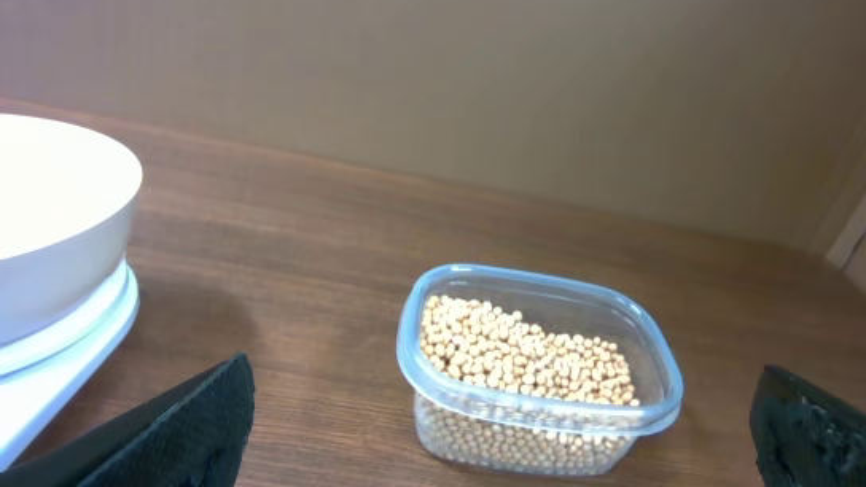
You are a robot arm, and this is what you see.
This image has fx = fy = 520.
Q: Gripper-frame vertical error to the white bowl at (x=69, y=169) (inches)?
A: 1.8 inches down
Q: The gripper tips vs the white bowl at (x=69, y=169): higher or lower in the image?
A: lower
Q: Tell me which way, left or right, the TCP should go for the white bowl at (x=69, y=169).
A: left
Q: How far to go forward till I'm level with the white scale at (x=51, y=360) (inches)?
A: about 5.1 inches
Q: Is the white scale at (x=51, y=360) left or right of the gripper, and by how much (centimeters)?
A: 23.0 centimeters to the left
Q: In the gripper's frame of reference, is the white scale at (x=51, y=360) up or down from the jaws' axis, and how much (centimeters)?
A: 11.1 centimeters down
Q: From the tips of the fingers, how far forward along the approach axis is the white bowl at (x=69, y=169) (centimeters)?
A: about 22.8 centimeters
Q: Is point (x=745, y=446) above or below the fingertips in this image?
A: below
